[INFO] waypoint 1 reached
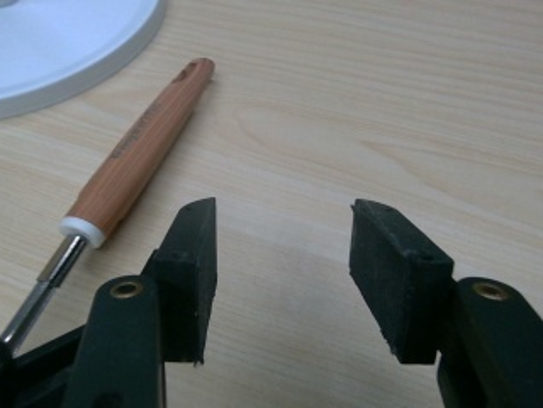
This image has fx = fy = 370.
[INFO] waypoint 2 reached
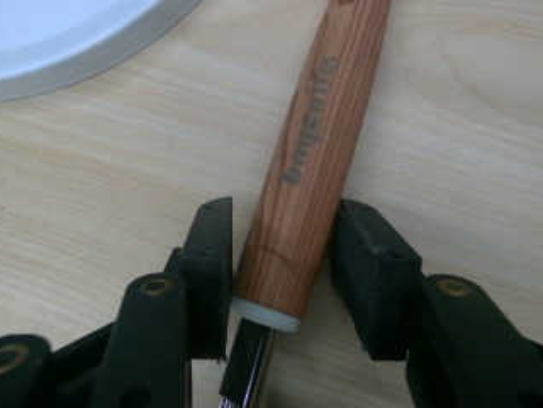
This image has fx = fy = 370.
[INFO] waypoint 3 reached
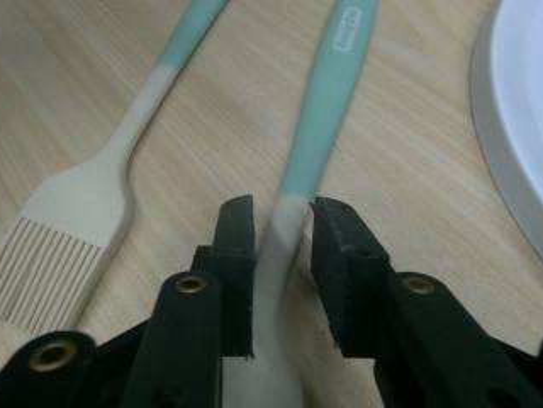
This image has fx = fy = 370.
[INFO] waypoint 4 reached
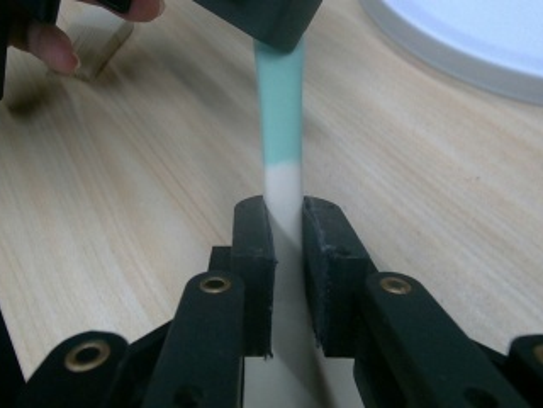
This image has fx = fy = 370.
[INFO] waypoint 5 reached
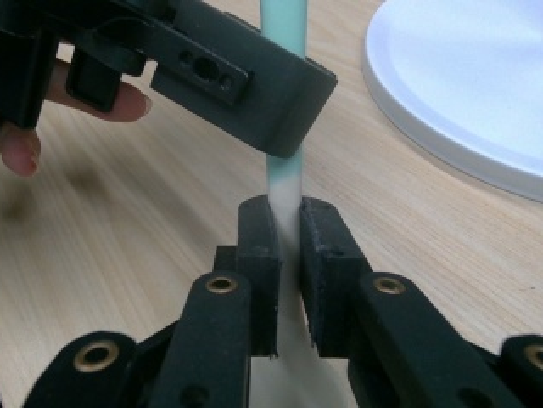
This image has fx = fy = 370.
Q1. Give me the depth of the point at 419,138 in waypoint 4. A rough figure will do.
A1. 14 centimetres

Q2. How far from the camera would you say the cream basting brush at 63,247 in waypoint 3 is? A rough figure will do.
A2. 11 centimetres

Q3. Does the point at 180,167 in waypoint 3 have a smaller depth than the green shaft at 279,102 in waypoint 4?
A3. no

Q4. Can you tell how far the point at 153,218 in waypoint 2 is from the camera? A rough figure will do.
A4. 12 centimetres

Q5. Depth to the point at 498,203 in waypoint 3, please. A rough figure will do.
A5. 12 centimetres

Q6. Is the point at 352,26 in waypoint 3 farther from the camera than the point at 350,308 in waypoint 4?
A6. yes

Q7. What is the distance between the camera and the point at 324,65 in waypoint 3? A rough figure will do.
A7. 13 centimetres

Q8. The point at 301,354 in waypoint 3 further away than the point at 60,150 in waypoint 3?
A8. no

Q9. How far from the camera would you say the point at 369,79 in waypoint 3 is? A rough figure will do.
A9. 14 centimetres

